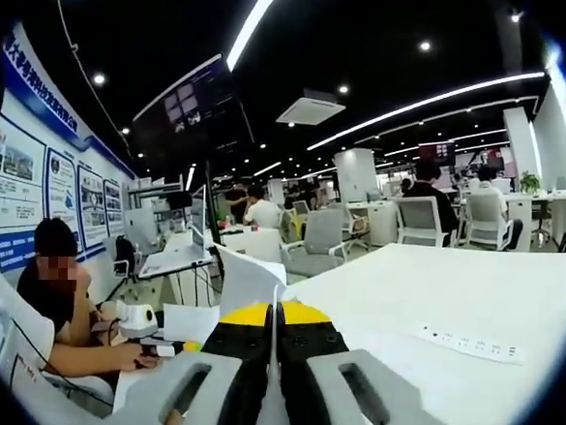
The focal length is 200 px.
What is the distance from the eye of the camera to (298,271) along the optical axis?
1.843 meters

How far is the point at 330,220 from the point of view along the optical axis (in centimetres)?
210.9

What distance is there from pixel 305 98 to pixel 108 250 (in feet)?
11.789

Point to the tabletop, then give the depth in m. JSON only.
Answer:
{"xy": [419, 295], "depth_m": 0.435}

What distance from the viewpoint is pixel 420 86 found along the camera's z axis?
8.900 feet

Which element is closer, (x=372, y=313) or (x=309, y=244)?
(x=372, y=313)

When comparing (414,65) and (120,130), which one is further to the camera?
(120,130)

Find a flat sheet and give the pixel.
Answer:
(192, 321)

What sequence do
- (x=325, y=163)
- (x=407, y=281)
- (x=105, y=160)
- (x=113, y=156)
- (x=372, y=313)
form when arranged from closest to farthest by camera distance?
(x=372, y=313)
(x=407, y=281)
(x=105, y=160)
(x=113, y=156)
(x=325, y=163)

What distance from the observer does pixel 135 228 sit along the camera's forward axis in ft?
11.374

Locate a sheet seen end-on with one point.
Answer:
(250, 276)

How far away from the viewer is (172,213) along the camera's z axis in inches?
171.01

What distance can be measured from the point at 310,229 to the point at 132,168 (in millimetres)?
5017

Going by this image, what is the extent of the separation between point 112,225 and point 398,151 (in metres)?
7.629

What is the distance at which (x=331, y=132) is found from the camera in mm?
4814

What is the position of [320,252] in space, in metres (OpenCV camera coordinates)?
(0.403, 0.422, 2.120)

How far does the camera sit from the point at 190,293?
1.563 meters

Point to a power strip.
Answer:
(467, 342)

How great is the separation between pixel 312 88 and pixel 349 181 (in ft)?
10.401

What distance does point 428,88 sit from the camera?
2.709 metres

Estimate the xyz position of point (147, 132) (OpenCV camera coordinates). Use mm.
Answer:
(-626, -376, 742)
